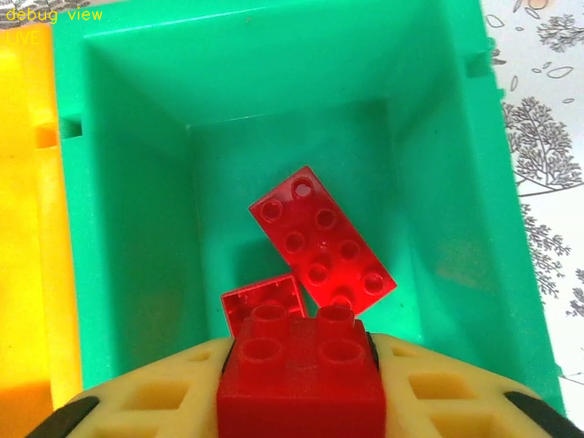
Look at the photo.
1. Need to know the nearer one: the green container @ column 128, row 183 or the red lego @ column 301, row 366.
The red lego
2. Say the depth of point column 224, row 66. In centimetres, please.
13.0 cm
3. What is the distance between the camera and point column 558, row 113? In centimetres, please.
16.4 cm
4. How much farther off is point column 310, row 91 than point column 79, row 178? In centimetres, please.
5.8 cm
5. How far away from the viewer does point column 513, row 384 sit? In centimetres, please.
6.5 cm
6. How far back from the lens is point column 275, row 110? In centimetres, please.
17.1 cm
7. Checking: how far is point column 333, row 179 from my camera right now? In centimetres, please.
16.9 cm
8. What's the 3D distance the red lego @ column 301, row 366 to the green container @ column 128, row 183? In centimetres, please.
8.4 cm
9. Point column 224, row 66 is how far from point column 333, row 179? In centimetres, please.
7.0 cm
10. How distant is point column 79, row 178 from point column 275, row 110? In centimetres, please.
9.7 cm
